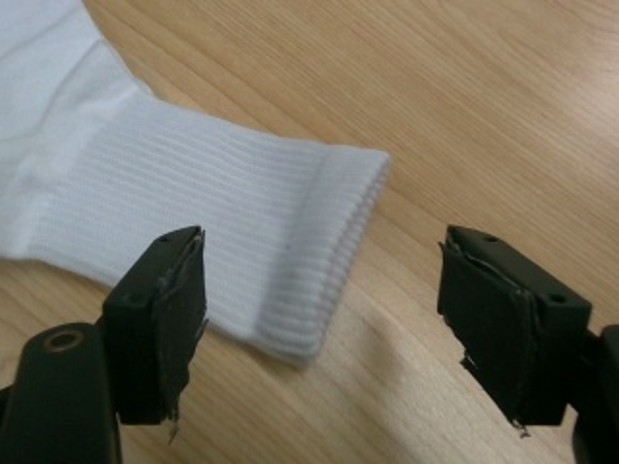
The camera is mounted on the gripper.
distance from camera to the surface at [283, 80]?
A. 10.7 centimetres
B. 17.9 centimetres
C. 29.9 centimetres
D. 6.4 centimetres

B

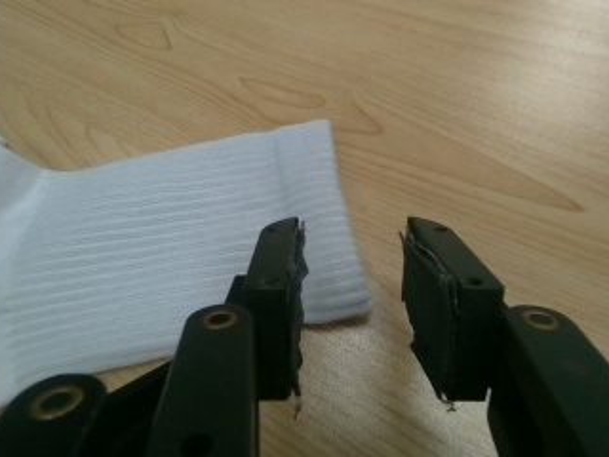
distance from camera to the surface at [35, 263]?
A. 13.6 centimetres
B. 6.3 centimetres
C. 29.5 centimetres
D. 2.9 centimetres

A

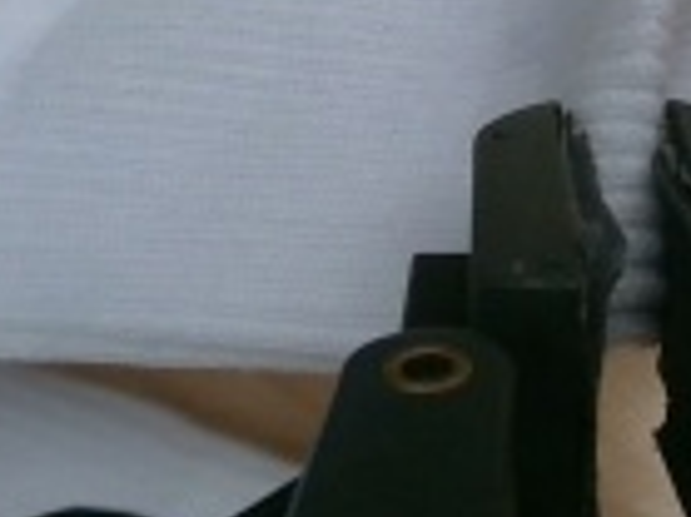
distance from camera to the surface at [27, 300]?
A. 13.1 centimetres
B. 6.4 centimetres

A

